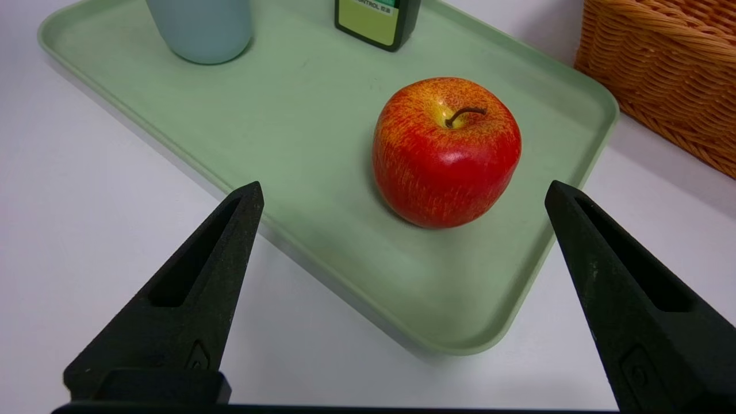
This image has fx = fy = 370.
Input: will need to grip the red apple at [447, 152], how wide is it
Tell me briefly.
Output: My estimate is 2.8 inches.
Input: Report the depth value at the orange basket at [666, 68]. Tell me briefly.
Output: The orange basket at [666, 68] sits about 10.1 inches away.
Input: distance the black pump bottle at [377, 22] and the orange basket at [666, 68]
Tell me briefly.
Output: I get 8.3 inches.
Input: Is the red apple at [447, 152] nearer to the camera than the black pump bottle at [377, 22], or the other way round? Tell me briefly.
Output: The red apple, by the look of it.
